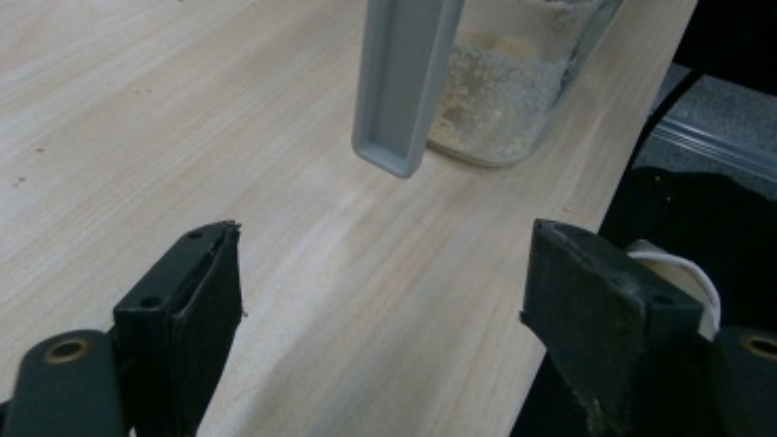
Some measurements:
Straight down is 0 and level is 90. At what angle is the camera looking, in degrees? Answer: 36
